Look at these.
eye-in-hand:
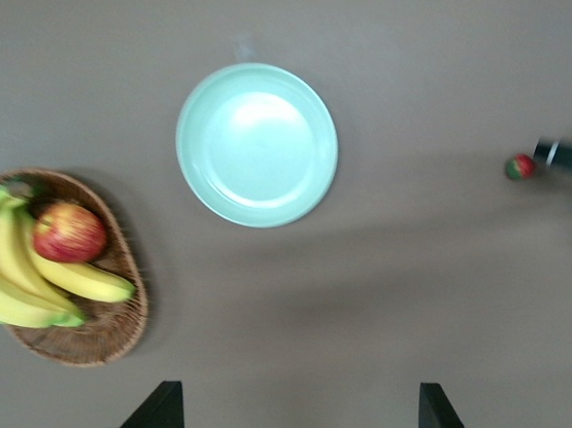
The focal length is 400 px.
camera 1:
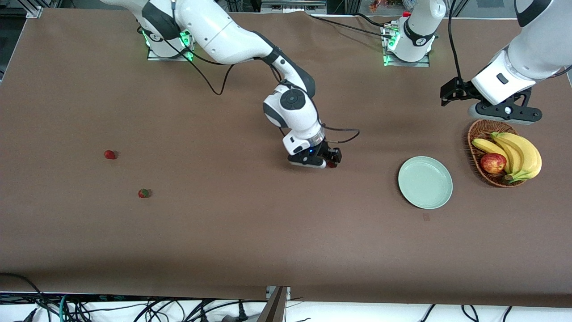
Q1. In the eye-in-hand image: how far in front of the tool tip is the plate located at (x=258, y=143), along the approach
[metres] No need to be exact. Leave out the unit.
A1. 0.36

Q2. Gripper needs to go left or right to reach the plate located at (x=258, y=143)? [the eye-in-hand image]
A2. left

